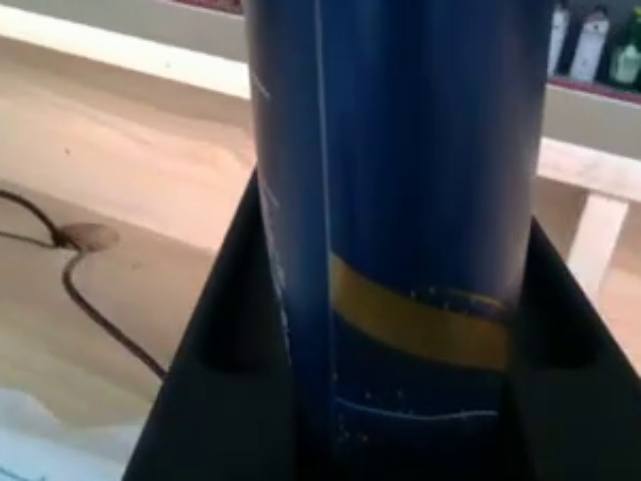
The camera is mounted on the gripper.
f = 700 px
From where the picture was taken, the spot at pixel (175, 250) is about 19.7 inches away.
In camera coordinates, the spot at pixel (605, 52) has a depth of 70.7 inches.
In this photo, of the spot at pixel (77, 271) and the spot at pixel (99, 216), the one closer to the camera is the spot at pixel (77, 271).
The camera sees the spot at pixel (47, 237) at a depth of 19.2 inches.
